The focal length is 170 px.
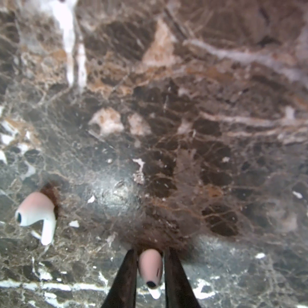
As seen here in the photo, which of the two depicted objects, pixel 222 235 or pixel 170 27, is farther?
pixel 222 235

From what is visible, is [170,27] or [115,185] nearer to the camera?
[170,27]

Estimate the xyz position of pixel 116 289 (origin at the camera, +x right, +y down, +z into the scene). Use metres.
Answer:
(-0.014, 0.047, 0.062)

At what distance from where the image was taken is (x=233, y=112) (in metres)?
0.071

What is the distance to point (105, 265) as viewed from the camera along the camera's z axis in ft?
0.338

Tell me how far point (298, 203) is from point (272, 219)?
13 mm

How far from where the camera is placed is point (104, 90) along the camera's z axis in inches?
2.95

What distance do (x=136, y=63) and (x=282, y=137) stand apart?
0.065m

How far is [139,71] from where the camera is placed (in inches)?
2.80

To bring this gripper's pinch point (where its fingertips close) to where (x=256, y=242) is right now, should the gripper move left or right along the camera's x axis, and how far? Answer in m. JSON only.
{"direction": "right", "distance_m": 0.055}

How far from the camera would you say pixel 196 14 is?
0.209ft

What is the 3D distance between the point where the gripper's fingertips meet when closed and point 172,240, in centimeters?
1.7

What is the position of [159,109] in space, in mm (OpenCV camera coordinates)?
(2, -18, 74)

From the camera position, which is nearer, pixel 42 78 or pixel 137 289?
pixel 42 78

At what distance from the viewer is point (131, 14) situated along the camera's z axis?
2.60 inches

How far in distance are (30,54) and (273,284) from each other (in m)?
0.158

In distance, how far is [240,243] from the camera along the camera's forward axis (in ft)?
0.284

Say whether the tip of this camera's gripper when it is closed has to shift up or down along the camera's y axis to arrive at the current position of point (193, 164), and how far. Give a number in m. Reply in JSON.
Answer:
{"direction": "up", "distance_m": 0.049}

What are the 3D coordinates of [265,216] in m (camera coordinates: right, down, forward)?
(0.052, 0.027, 0.081)

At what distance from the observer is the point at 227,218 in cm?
8.4

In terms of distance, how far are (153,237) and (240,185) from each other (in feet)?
0.168

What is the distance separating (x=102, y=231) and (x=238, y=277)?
0.078 meters

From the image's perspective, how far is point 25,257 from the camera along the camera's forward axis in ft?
0.363

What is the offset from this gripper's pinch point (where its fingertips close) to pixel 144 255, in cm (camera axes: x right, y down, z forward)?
(-0.1, -0.4, -0.4)

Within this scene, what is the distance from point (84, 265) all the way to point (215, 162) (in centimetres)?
9.9
